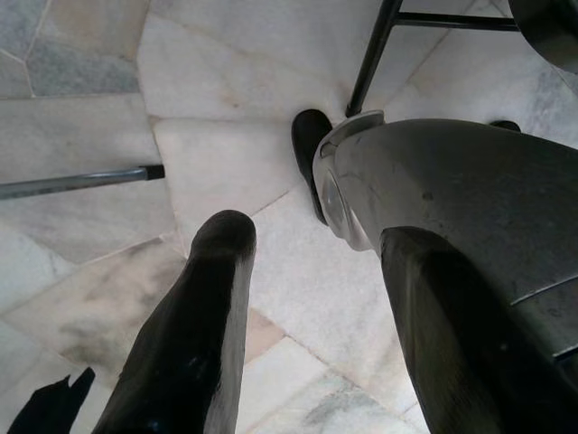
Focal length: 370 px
Checking: how far is the surface at (163, 192) from my camera right now? Tell me briefly. It's about 23.9 inches away.
What's the depth of the surface at (19, 74) in this frame? Tell me briefly. It's roughly 22.0 inches from the lens.
what is distance of the surface at (127, 31) to the camera
Tell me briefly. Around 21.6 inches.
please estimate depth for the surface at (96, 129)
Tell me briefly. The depth is 22.9 inches.
What depth would a depth sensor at the camera report for the surface at (182, 103)? Tell me briefly. Somewhere near 22.6 inches.
Please tell me the depth of the surface at (41, 102) as seen from the camera. Tell me briefly. Maybe 22.4 inches.
Distance of the surface at (19, 74) relative to the surface at (96, 129)? Tell me briefly. The distance is about 5.2 inches.
